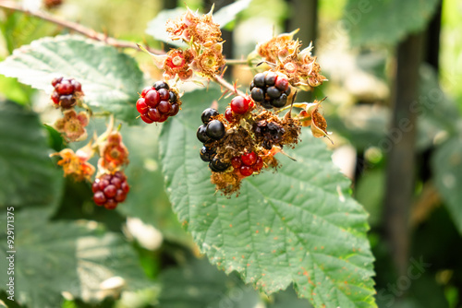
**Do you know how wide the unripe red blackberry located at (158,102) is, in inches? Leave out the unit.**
0.6

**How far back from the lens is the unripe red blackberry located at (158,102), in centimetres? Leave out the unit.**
24.3

